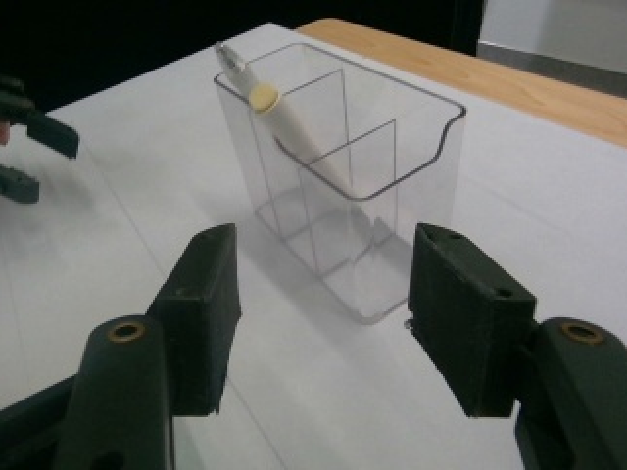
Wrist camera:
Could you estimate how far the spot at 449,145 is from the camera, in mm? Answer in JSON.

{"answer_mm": 178}

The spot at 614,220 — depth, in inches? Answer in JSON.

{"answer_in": 10.1}

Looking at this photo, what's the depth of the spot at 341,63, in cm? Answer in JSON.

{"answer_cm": 22.8}

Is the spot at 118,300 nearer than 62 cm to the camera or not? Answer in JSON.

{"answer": true}

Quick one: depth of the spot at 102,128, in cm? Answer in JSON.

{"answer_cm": 43.1}

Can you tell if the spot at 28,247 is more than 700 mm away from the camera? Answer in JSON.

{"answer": false}

